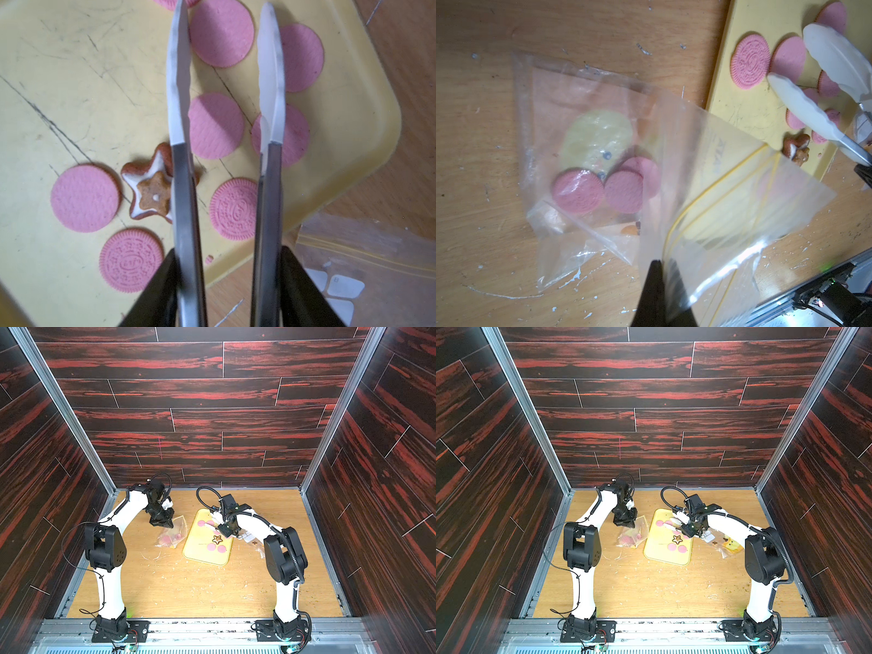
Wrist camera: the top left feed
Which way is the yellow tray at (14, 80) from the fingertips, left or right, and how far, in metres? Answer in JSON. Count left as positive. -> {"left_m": 0.134}
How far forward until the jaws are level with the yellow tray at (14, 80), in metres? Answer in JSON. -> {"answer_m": 0.072}
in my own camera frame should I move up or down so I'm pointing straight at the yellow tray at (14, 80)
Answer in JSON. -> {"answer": "up"}
